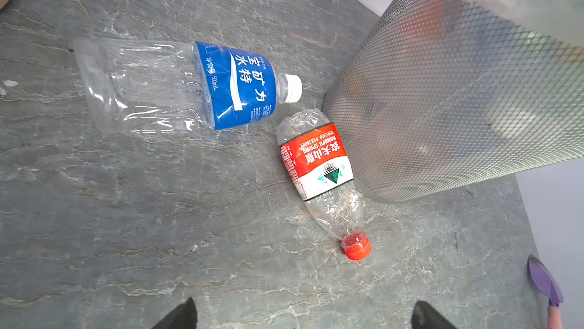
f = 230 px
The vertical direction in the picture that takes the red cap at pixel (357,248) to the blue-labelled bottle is up.
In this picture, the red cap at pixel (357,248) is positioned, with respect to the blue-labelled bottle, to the right.
